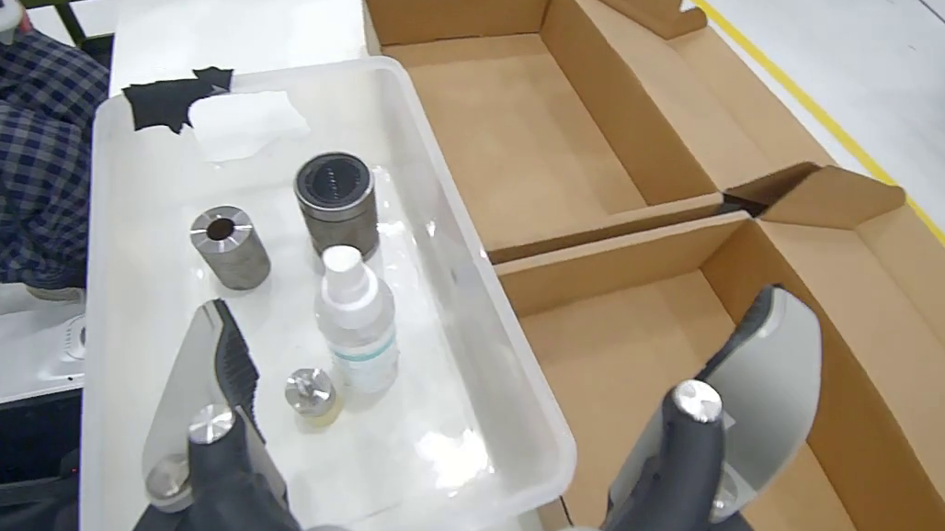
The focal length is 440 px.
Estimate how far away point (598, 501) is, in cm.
27.2
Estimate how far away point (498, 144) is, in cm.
41.8
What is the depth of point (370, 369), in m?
0.252
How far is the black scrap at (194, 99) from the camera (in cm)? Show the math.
Actual size ≈ 6.2 cm
Endpoints: (132, 114), (229, 92)
Size in the image = √((229 − 132)² + (114 − 92)²) = 99 px
Distance from the camera = focal length × actual size ÷ size in the image = 440 × 6.2 ÷ 99 = 27.6 cm
